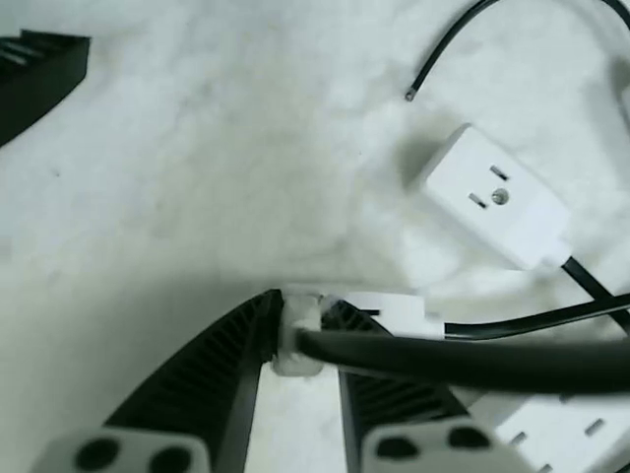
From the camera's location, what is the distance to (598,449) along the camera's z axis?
0.137m

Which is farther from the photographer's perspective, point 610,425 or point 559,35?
point 559,35

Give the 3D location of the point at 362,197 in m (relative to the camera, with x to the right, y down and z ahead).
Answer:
(0.020, -0.012, 0.168)

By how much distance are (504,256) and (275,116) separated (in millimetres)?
99

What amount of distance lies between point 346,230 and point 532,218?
2.51 inches

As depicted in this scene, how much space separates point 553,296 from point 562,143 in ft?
0.191

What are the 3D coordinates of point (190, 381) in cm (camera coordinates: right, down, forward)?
(-2.5, 3.1, 9.2)

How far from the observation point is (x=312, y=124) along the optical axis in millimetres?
173

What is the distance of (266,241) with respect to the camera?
16.5 cm

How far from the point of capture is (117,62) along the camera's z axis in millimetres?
175

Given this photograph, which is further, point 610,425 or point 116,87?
point 116,87

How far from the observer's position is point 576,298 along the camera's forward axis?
0.163 m

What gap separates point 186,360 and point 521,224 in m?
0.118

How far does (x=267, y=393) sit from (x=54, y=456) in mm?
93

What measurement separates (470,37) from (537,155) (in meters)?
0.055

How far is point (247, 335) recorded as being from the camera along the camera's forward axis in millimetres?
111

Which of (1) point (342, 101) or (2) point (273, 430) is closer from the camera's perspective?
(2) point (273, 430)

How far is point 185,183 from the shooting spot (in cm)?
16.7

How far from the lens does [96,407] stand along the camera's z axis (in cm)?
15.5

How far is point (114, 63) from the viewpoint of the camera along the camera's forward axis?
17.5 centimetres

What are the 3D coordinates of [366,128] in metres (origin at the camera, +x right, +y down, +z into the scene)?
(0.022, -0.040, 0.174)
